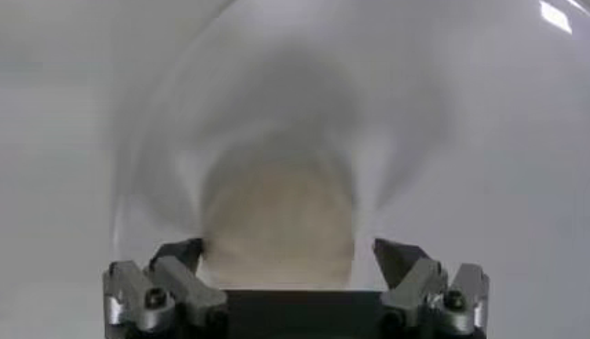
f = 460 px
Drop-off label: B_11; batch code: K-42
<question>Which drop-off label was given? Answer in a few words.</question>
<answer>B_11</answer>
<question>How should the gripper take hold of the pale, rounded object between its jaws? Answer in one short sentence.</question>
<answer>Close the jaws slowly and gently on both sides of it, in case it is soft or fragile.</answer>
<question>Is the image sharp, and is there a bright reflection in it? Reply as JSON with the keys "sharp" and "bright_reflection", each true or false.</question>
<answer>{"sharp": false, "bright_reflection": true}</answer>
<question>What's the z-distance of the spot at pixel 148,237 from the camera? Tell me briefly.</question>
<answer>That's 0.234 m.</answer>
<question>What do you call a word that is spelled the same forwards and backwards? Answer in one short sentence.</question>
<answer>A word that reads the same in both directions is called a palindrome.</answer>
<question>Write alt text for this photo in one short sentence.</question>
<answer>A two-jaw gripper reaches toward a blurry beige rounded object on a shiny, pale curved surface.</answer>
